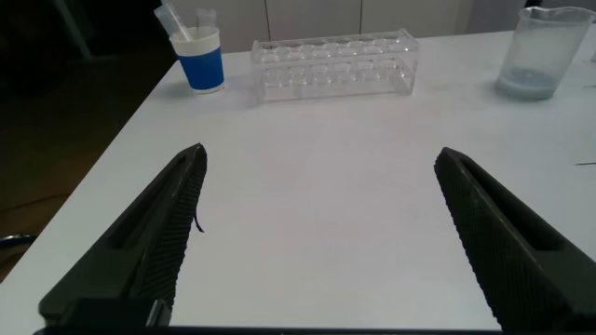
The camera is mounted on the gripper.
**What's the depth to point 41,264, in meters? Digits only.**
0.274

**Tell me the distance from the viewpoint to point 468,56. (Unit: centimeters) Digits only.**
54.4

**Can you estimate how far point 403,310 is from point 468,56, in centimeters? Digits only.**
50.8

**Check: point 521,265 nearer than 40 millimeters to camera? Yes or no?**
no

